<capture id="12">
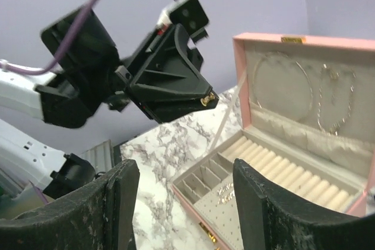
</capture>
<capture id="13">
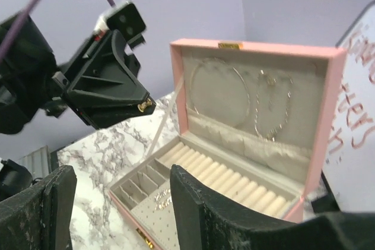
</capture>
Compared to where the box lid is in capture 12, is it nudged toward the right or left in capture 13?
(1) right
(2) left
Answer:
2
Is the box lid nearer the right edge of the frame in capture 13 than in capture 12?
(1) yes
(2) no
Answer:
2
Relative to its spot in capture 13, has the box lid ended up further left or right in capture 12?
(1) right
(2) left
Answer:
1
